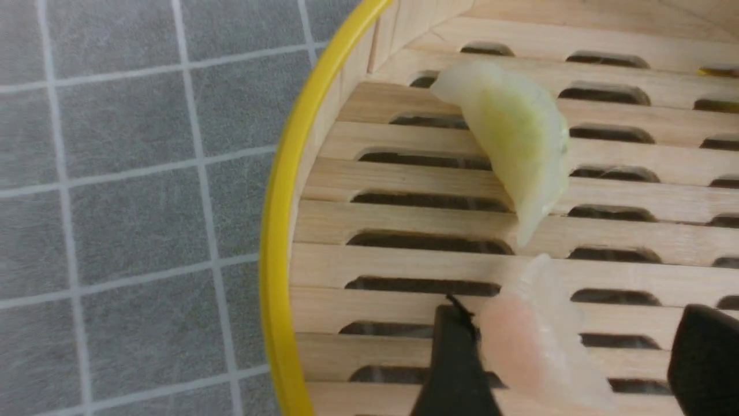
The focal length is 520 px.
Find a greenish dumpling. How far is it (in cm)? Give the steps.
Position in the image: (513, 145)
Edges: (474, 61), (554, 204)
Apparent size = sqrt((554 - 474)^2 + (204 - 61)^2) = 164 px
Real size: about 5.2 cm
Distance from the camera = focal length * real size / apparent size = 520 * 5.2 / 164 = 16.5 cm
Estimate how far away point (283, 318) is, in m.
0.126
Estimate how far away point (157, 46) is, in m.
0.206
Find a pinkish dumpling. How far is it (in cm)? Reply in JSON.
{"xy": [532, 341], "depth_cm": 14.9}
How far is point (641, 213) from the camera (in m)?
0.180
